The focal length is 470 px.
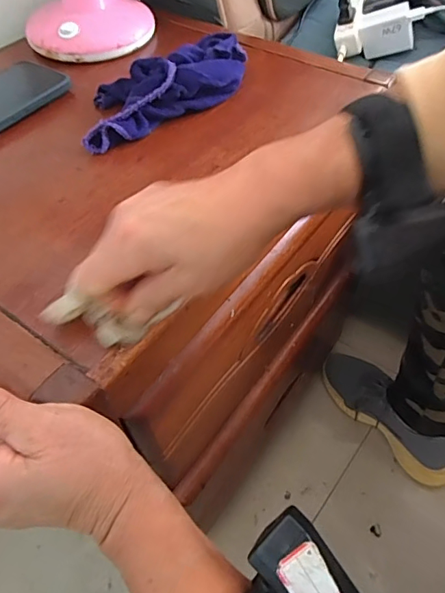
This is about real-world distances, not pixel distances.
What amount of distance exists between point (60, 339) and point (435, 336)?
0.40 m

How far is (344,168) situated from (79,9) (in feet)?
1.43

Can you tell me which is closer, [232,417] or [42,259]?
[42,259]

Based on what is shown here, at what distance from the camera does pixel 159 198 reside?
0.855 ft

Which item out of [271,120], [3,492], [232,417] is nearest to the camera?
[3,492]

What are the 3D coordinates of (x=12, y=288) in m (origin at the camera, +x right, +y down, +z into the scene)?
(-0.144, -0.006, 0.326)

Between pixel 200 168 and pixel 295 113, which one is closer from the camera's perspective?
pixel 200 168

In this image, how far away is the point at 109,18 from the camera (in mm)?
525

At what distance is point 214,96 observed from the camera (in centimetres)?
44.6

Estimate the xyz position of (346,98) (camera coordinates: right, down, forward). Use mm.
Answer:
(122, -195, 454)

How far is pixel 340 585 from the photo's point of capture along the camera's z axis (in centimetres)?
23.3

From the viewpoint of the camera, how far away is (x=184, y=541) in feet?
0.80

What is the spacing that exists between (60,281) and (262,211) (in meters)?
0.16

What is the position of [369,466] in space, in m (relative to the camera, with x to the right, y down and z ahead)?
(0.223, 0.257, 0.718)

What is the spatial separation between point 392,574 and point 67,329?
590 mm

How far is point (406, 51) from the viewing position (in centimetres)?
57.7

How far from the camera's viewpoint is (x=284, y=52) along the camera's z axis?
0.51 meters

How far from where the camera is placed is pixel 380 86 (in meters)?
0.47

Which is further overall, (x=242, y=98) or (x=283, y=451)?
(x=283, y=451)

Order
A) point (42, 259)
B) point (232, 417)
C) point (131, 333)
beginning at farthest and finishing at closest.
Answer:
point (232, 417)
point (42, 259)
point (131, 333)

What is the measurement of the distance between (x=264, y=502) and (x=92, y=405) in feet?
1.69

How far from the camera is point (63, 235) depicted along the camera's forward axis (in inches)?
13.90

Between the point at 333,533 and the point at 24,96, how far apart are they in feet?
2.19
